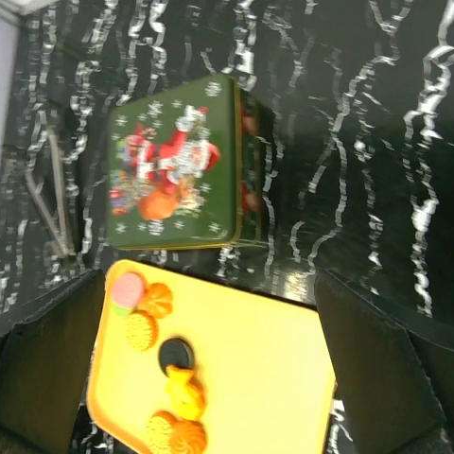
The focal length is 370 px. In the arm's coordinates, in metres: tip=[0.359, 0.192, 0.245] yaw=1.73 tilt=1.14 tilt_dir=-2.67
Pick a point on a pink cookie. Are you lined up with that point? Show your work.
Pink cookie: at (128, 288)
Going straight down, the gripper lands at: (352, 287)
Gap right in the image ≈ -0.268 m
Gap up in the image ≈ 0.004 m
Image right, in the arm's axes = (cos(yaw), sin(yaw)) = (cos(1.73), sin(1.73)) = (-0.159, 0.987)
Image up, in the arm's axes = (-sin(yaw), cos(yaw)) = (-0.987, -0.159)
Move = gap right * image right + gap up * image up = -0.268 * (-0.159, 0.987) + 0.004 * (-0.987, -0.159) = (0.039, -0.265) m
Goal = tip + move = (0.359, 0.192) + (0.039, -0.265) = (0.398, -0.073) m
Distance to move = sqrt(0.039^2 + (-0.265)^2) = 0.268 m
Lined up (within 0.02 m)? 0.268 >= 0.02, so no
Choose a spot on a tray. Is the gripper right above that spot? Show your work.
Tray: at (264, 371)
Going straight down, the gripper lands at: (352, 287)
Gap right in the image ≈ -0.092 m
Gap up in the image ≈ -0.081 m
Image right, in the arm's axes = (cos(yaw), sin(yaw)) = (cos(1.73), sin(1.73)) = (-0.159, 0.987)
Image up, in the arm's axes = (-sin(yaw), cos(yaw)) = (-0.987, -0.159)
Move = gap right * image right + gap up * image up = -0.092 * (-0.159, 0.987) + (-0.081) * (-0.987, -0.159) = (0.095, -0.078) m
Goal = tip + move = (0.359, 0.192) + (0.095, -0.078) = (0.454, 0.114) m
Distance to move = sqrt(0.095^2 + (-0.078)^2) = 0.123 m
Lined up (within 0.02 m)? 0.123 >= 0.02, so no
